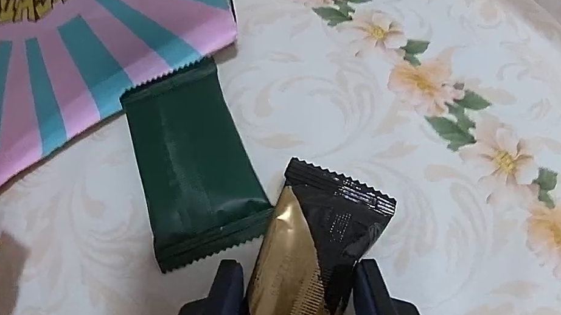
Q1. Which of the two gets the smaller horizontal pixel coordinate, the dark green packet seen at [208, 202] or the black-and-gold snack packet seen at [326, 219]?
A1. the dark green packet

Q2. To swap the places of the black-and-gold snack packet seen at [326, 219] and the dark green packet seen at [208, 202], which way in the image must the dark green packet seen at [208, 202] move, left or right?
A2. right

